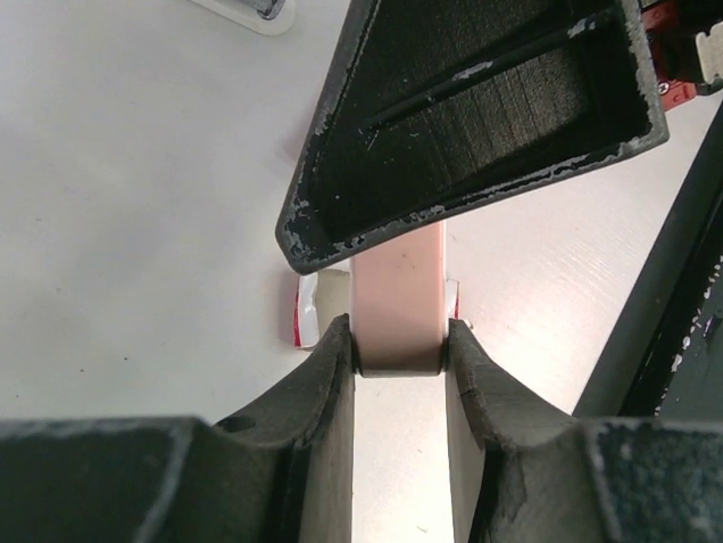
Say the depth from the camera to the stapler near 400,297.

11.6 centimetres

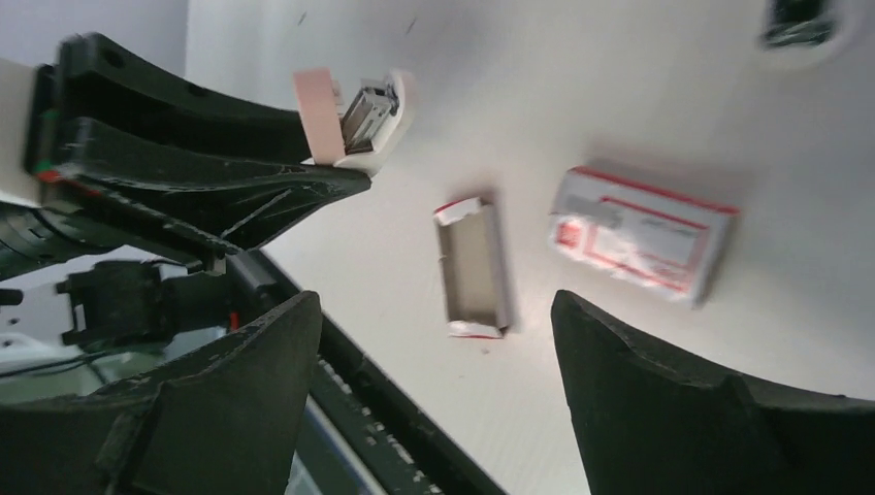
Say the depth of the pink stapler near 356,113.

19.8 centimetres

